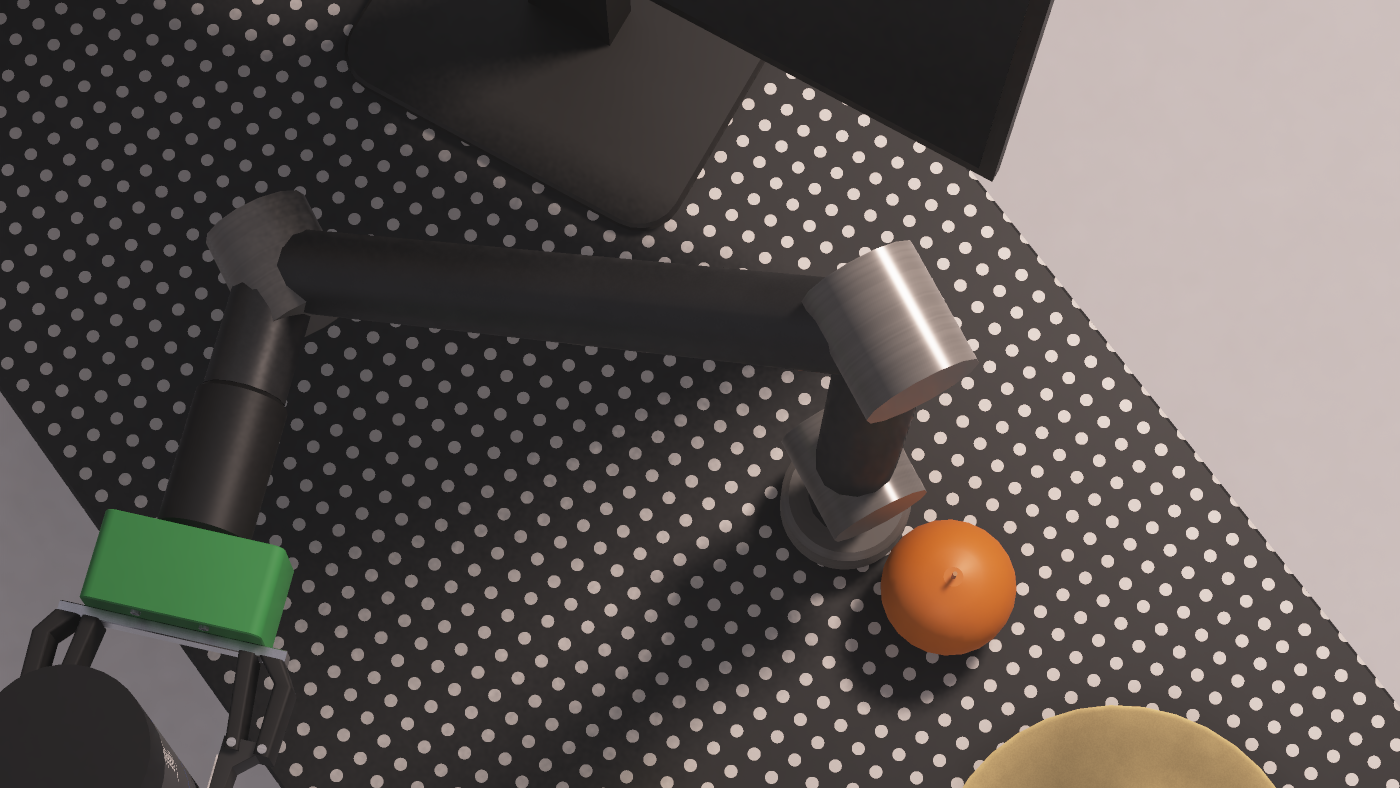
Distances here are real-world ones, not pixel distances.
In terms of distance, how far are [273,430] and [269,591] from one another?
0.086 metres

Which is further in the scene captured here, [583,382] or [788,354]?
[583,382]

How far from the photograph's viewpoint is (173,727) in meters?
2.304

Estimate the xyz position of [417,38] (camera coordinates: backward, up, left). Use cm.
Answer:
(-171.1, 20.7, 16.5)

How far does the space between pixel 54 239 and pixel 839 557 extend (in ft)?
1.608

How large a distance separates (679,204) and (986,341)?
0.193 meters

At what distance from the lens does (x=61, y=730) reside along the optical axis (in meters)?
1.256

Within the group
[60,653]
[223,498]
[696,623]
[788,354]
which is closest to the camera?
[788,354]

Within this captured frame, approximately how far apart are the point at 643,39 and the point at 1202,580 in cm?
44.8

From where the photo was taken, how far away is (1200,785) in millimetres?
1611

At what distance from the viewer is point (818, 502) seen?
1.537 metres

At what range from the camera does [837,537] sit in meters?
1.536

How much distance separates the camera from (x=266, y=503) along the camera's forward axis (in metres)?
1.658

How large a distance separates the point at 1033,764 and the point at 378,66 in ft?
1.802

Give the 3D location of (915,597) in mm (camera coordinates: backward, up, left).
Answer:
(-1582, -110, -116)

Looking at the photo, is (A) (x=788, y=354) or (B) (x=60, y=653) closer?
(A) (x=788, y=354)

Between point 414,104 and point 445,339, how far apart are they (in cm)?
14.0

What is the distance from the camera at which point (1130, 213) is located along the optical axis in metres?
2.400

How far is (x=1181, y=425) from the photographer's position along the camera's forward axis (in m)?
2.359

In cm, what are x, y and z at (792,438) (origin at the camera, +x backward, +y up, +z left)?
(-153.7, -2.3, -4.8)

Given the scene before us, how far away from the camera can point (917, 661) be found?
163.7 cm

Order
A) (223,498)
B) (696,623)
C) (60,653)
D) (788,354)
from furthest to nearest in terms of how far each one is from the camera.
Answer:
1. (60,653)
2. (696,623)
3. (223,498)
4. (788,354)

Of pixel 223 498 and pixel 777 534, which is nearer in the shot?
pixel 223 498
